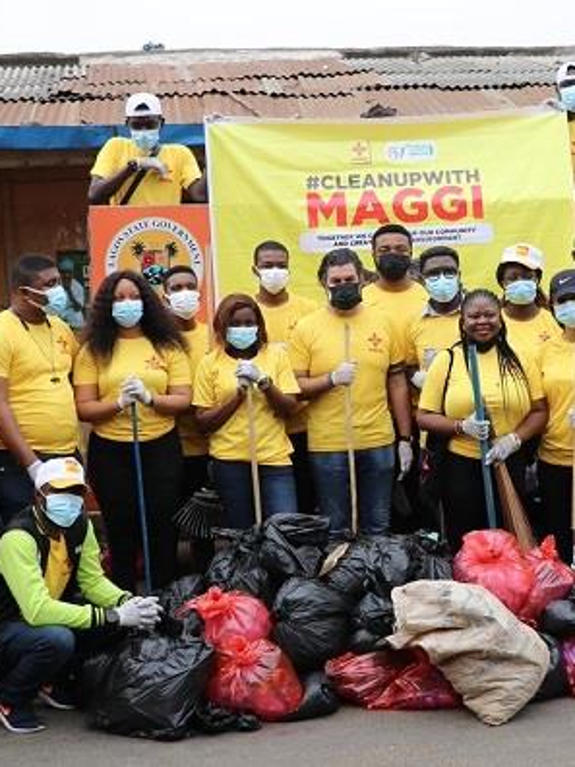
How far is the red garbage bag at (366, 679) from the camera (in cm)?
530.5
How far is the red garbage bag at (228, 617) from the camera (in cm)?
532.4
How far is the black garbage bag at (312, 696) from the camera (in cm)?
521.1
